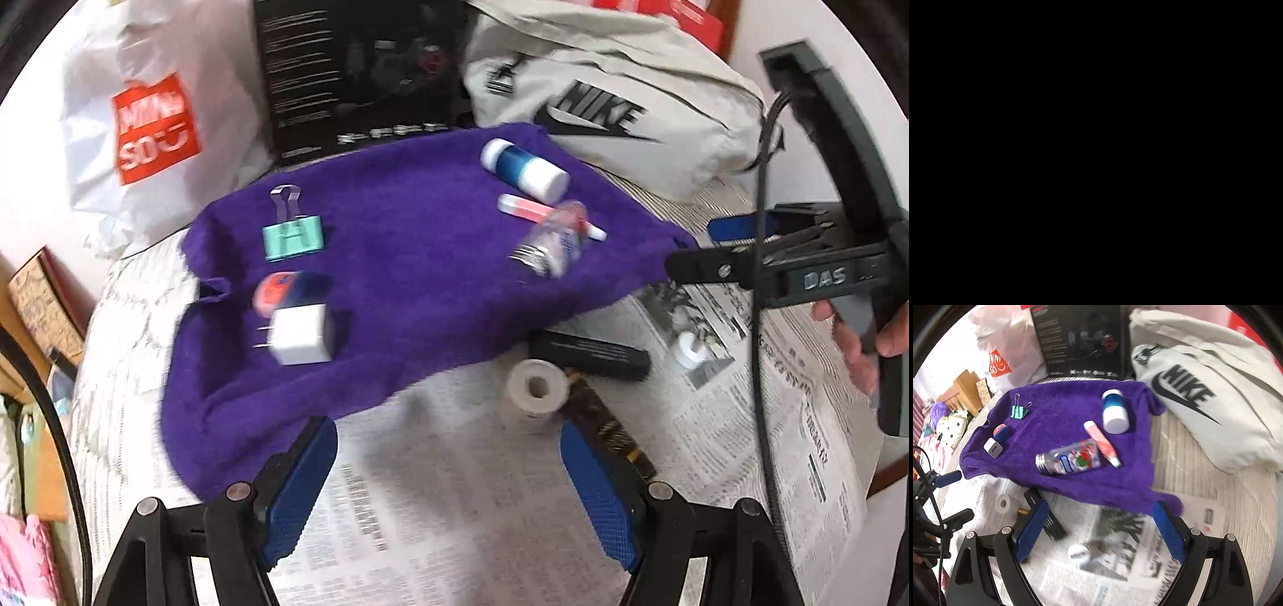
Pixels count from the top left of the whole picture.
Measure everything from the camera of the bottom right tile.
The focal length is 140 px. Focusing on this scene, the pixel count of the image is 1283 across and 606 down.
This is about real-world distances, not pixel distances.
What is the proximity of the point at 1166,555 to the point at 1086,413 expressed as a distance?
0.825 ft

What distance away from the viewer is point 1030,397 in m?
0.281

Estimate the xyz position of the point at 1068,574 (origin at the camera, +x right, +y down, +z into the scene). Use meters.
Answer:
(-0.040, 0.137, 0.131)

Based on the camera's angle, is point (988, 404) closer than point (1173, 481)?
No

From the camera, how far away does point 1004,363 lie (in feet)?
0.733

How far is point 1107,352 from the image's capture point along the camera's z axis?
0.796ft

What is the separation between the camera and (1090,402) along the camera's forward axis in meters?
0.258

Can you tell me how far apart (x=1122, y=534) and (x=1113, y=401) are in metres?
0.187

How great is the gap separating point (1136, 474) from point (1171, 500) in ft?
0.161

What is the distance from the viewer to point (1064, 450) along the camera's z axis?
16.6 centimetres

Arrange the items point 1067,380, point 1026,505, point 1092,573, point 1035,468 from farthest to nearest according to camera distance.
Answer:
point 1067,380, point 1035,468, point 1026,505, point 1092,573

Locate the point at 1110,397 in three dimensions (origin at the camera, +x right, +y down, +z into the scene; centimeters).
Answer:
(1.5, -10.5, 21.2)

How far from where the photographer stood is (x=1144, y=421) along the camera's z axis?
0.186 metres

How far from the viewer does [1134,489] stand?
0.458 feet

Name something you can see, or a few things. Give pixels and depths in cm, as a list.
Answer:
- black stick-shaped case [1055, 529]: 15.1 cm
- purple towel [1070, 411]: 25.1 cm
- blue-and-white bottle [1115, 411]: 19.3 cm
- candy bottle [1070, 461]: 16.9 cm
- white charger plug [993, 448]: 20.6 cm
- white tape roll [1003, 503]: 15.6 cm

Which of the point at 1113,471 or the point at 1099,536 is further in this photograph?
the point at 1113,471

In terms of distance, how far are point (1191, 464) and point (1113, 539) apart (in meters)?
0.157

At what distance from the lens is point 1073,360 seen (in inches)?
10.99
